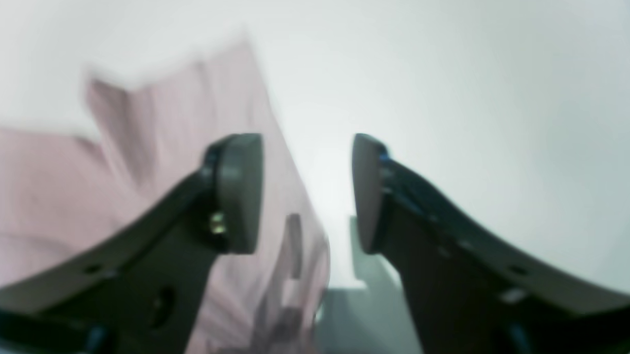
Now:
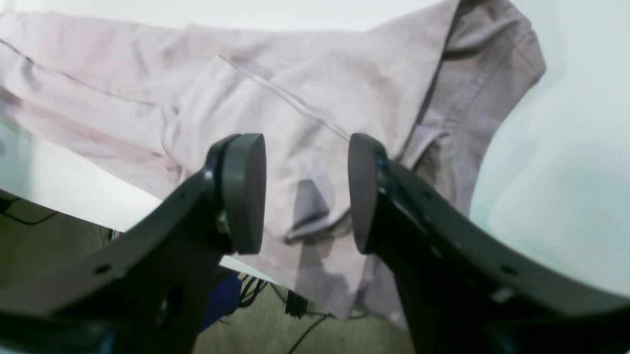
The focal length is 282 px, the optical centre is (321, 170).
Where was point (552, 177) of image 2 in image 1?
out of view
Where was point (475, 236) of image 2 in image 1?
on the gripper
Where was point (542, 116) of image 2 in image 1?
out of view
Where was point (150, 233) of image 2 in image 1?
on the gripper
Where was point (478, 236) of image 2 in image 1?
on the gripper
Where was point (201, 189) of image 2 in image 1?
on the gripper
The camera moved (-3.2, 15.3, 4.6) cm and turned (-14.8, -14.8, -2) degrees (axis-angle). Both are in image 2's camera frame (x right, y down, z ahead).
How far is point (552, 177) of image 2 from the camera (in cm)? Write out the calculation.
Match in image 1: out of view, so can't triangulate
Estimated depth: about 15.6 cm
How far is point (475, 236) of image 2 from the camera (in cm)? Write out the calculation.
Match in image 1: it moves with the camera, so can't triangulate
Estimated depth: about 6.1 cm
